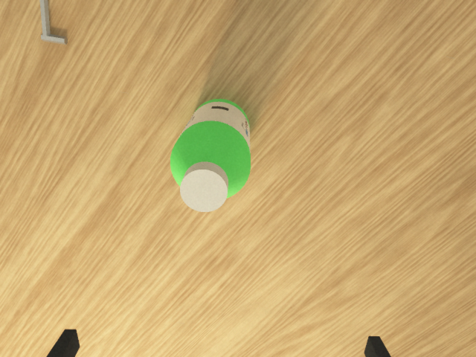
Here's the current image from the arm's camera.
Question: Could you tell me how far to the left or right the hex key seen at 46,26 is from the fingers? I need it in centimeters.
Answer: left by 16.5 cm

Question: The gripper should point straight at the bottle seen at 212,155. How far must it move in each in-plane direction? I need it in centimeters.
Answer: left by 1.1 cm, up by 2.8 cm

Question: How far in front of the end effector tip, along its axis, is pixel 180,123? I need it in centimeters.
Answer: approx. 24.5 cm

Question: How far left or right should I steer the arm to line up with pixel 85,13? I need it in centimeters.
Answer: left by 13.0 cm

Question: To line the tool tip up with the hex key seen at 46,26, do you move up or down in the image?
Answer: up

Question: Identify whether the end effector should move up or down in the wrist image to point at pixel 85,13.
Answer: up

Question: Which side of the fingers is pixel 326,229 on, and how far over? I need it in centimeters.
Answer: right by 11.0 cm

